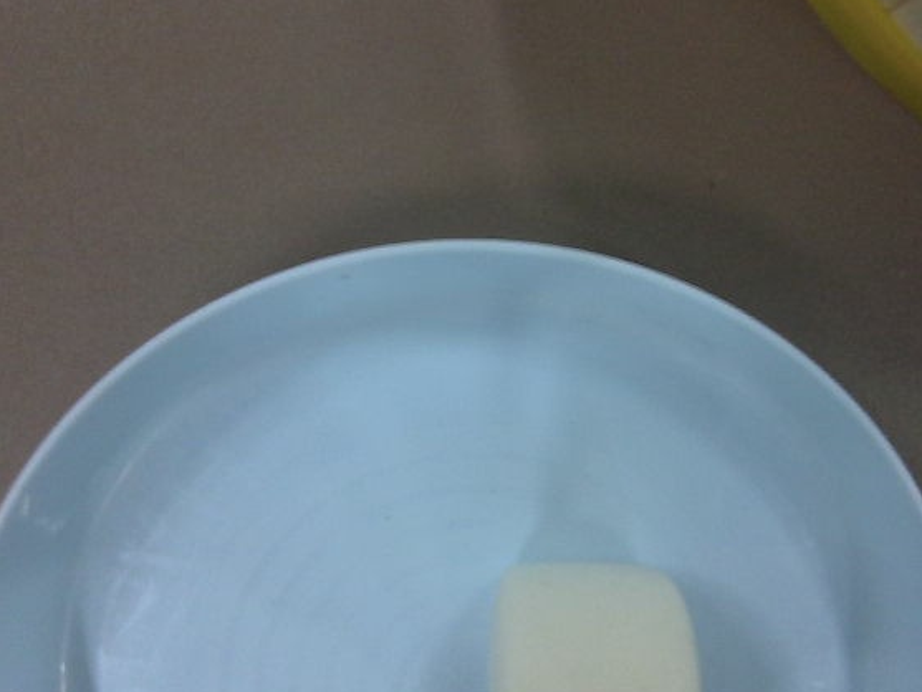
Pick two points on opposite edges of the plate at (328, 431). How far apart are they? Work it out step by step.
Physical size: about 15.4 cm
Opposite edges: (15, 484), (914, 484)
Size in the image = 914 - 15 = 899 px
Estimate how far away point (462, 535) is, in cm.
15.2
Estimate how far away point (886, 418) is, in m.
0.16
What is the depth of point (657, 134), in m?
0.15
